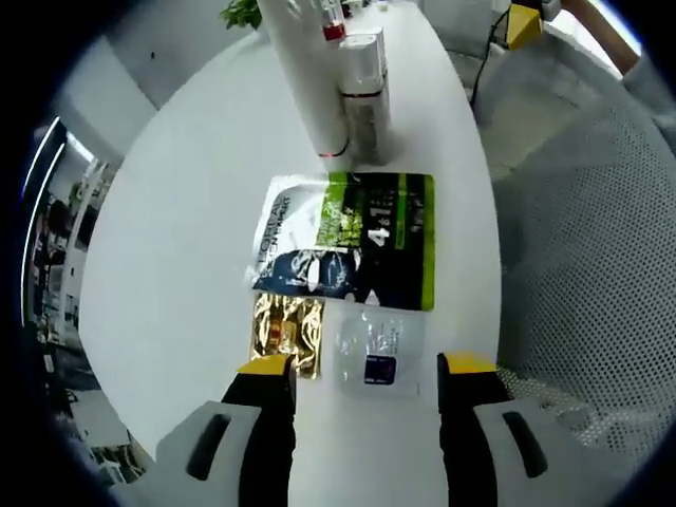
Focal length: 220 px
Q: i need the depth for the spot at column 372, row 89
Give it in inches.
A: 4.6 in.
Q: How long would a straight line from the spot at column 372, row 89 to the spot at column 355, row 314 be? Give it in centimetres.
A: 16.1 cm.
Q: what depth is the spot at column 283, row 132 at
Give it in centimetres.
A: 23.6 cm.
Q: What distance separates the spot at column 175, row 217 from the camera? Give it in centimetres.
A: 22.8 cm.
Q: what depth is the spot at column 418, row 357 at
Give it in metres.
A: 0.147 m.
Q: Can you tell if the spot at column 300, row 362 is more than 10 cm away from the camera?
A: Yes.
